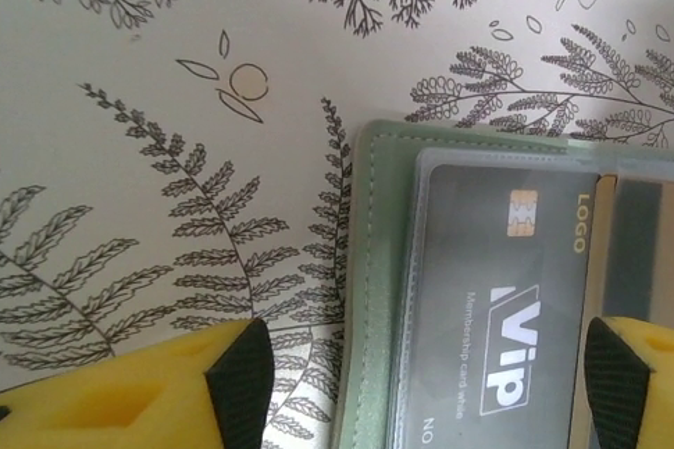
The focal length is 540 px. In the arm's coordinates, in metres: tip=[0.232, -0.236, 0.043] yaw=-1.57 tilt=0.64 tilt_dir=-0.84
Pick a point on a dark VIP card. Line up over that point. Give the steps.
Dark VIP card: pixel (494, 317)
Going straight down, the gripper lands at: (372, 304)
Offset right in the picture ≈ 0.030 m
Offset up in the picture ≈ -0.008 m
Picture right, in the arm's axes = (cos(yaw), sin(yaw)) = (cos(-1.57), sin(-1.57)) = (0.001, -1.000)
Picture up, in the arm's axes = (-sin(yaw), cos(yaw)) = (1.000, 0.001)
Move = offset right × picture right + offset up × picture up = 0.030 × (0.001, -1.000) + (-0.008) × (1.000, 0.001) = (-0.008, -0.030) m
Goal = tip + move = (0.232, -0.236) + (-0.008, -0.030) = (0.224, -0.266) m
Length of the move = √((-0.008)² + (-0.030)²) = 0.031 m
Lined up already (within 0.02 m)? 0.031 ≥ 0.02, so no
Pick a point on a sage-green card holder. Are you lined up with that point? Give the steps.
Sage-green card holder: pixel (387, 148)
Going straight down, the gripper lands at: (372, 304)
Offset right in the picture ≈ 0.004 m
Offset up in the picture ≈ 0.033 m
Picture right, in the arm's axes = (cos(yaw), sin(yaw)) = (cos(-1.57), sin(-1.57)) = (0.001, -1.000)
Picture up, in the arm's axes = (-sin(yaw), cos(yaw)) = (1.000, 0.001)
Move = offset right × picture right + offset up × picture up = 0.004 × (0.001, -1.000) + 0.033 × (1.000, 0.001) = (0.033, -0.004) m
Goal = tip + move = (0.232, -0.236) + (0.033, -0.004) = (0.265, -0.240) m
Length of the move = √(0.033² + (-0.004)²) = 0.033 m
Lined up (within 0.02 m)? 0.033 ≥ 0.02, so no
